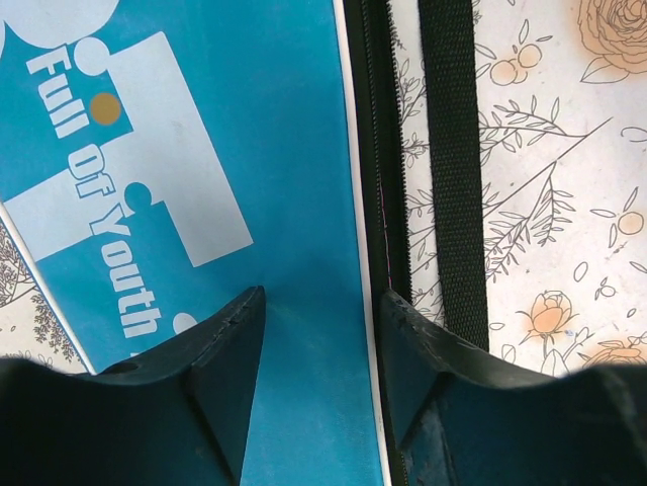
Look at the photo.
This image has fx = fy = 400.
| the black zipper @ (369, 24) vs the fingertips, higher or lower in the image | higher |
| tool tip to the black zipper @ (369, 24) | 102 millimeters |
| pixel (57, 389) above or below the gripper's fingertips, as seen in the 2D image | below |
